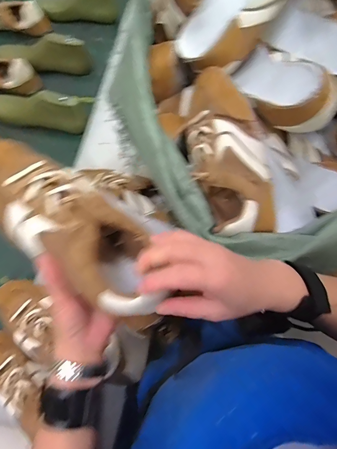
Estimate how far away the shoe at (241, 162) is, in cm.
45.3
